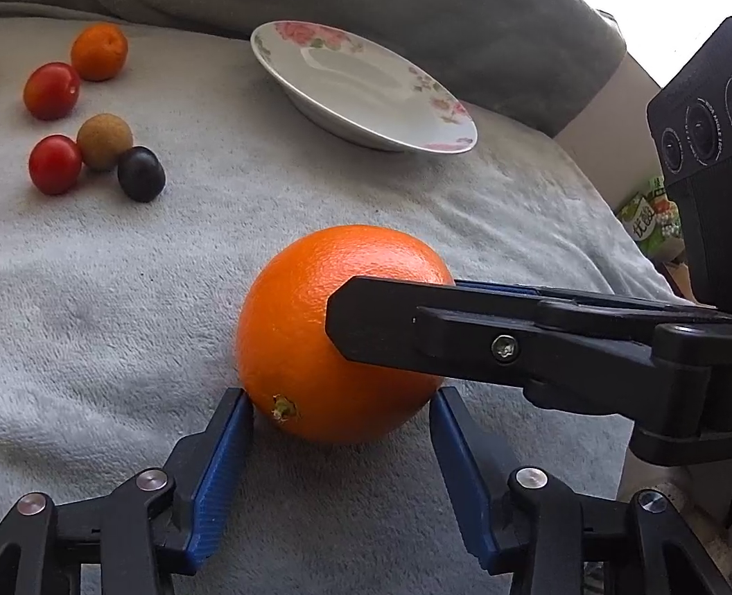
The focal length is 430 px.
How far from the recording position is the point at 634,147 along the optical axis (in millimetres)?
615

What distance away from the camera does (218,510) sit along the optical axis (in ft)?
0.26

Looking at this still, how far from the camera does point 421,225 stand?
240mm

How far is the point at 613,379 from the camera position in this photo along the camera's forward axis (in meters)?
0.06

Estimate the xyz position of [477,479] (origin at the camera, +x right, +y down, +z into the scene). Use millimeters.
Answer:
(23, 37, 79)

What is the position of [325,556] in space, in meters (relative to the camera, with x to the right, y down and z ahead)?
(-0.011, 0.078, 0.111)

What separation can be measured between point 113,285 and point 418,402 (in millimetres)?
110

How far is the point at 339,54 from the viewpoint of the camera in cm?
31.7

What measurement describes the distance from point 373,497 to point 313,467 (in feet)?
0.07

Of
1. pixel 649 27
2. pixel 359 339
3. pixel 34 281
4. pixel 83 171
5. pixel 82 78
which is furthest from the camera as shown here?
pixel 649 27

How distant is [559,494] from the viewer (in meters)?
0.07

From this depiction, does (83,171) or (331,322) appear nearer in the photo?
(331,322)

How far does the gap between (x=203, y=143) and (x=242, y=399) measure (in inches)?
5.92

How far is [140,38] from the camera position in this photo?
23.9 cm

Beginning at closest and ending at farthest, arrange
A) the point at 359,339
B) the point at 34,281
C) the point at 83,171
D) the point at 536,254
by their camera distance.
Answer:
the point at 359,339, the point at 34,281, the point at 83,171, the point at 536,254

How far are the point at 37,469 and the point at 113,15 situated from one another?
0.34 meters

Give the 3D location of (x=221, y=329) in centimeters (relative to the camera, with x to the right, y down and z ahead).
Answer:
(-5.0, 1.1, 14.3)

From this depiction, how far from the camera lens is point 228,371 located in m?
0.14

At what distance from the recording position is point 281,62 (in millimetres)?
263

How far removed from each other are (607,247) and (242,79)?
360 mm

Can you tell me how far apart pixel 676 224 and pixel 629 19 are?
105.9 centimetres
